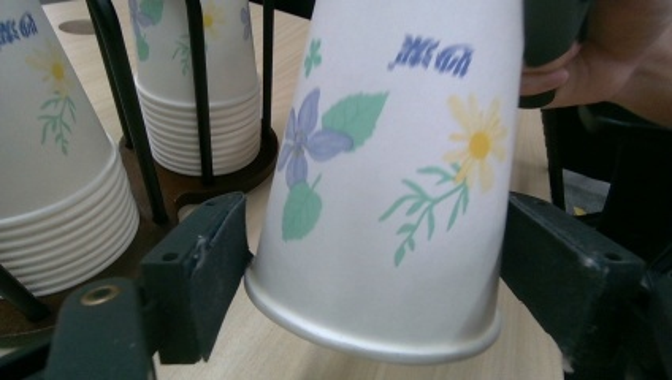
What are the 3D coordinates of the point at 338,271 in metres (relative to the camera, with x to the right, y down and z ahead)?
(0.000, 0.016, 0.067)

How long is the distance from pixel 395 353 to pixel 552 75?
0.167 metres

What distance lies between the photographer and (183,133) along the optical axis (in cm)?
19.7

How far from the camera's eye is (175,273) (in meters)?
0.062

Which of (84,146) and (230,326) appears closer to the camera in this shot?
(84,146)

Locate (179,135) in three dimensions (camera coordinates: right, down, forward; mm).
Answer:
(-90, -32, 198)

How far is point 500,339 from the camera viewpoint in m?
0.182

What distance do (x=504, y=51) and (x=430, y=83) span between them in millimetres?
18

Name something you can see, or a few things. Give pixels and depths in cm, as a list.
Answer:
- stacks [48, 173]: 12.2 cm
- cup [397, 159]: 6.2 cm

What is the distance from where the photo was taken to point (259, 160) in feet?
0.786

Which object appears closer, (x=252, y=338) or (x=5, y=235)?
(x=5, y=235)

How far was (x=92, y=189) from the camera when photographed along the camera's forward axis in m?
0.140

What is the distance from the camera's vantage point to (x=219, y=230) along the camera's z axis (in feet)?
0.254

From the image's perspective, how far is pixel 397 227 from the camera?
0.064 meters

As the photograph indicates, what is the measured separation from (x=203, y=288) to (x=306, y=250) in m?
0.022

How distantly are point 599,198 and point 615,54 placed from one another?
59.16 inches

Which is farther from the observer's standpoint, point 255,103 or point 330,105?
point 255,103

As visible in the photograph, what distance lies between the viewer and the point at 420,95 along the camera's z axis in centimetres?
6.1
